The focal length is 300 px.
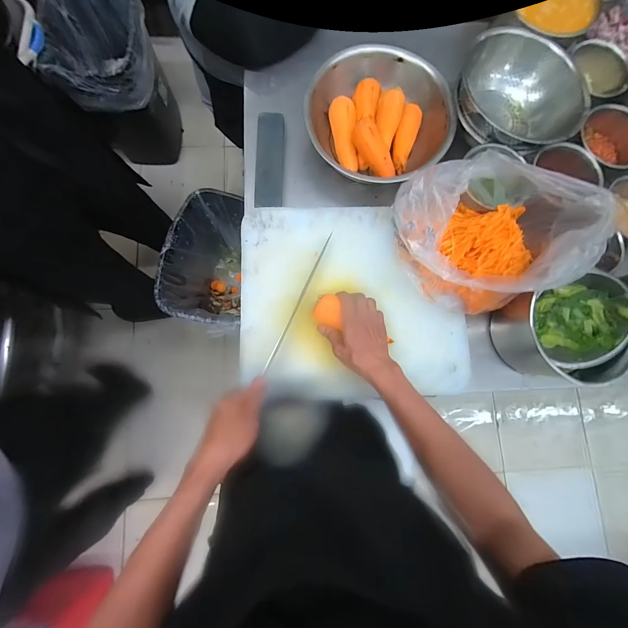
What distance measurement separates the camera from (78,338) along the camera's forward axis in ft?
3.638

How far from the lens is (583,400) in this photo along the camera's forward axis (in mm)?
1290

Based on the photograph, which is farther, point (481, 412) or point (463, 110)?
point (481, 412)

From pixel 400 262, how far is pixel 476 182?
170mm

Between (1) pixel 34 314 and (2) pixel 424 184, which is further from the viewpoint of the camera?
(1) pixel 34 314

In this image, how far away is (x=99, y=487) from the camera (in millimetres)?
825

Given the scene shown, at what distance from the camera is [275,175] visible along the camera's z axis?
1.884 ft

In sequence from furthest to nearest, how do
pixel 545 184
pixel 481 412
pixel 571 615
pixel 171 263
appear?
pixel 481 412
pixel 171 263
pixel 545 184
pixel 571 615

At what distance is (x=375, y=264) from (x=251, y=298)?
9.12 inches

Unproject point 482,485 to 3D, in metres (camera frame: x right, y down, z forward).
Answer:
(0.178, 0.181, 0.317)

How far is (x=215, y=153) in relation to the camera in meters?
1.444

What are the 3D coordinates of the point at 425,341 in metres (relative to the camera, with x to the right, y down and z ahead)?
(0.197, 0.048, 0.531)

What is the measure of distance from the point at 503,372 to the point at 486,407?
0.903m

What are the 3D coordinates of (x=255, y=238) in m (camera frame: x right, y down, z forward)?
(-0.105, -0.135, 0.538)

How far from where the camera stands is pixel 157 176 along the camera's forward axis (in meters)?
1.383

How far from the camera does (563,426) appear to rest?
1.302 meters

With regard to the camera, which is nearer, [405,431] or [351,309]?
[405,431]

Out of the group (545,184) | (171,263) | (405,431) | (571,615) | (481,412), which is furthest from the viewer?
(481,412)

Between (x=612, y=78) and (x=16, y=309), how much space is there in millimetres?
1585

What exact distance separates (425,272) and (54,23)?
58.88 inches

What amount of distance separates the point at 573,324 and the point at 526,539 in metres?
0.355

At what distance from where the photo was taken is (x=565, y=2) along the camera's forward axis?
53.7 centimetres

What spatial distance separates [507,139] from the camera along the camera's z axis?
0.516 meters
